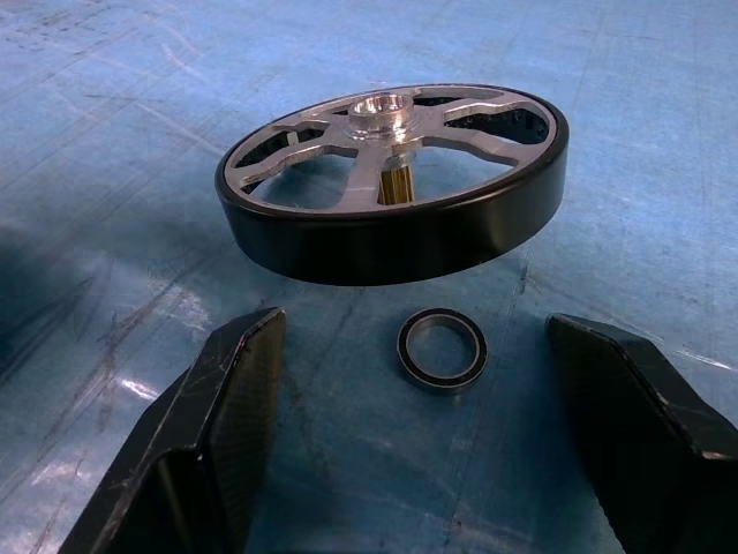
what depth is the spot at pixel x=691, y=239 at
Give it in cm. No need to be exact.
12 centimetres.
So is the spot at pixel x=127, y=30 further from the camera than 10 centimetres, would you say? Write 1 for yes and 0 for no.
1
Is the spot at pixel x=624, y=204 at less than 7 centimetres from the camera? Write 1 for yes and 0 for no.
0
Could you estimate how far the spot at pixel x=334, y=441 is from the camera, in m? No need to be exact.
0.09 metres.
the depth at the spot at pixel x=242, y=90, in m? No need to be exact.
0.18 metres.
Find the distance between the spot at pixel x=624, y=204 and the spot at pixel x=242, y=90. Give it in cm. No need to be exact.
14 centimetres.
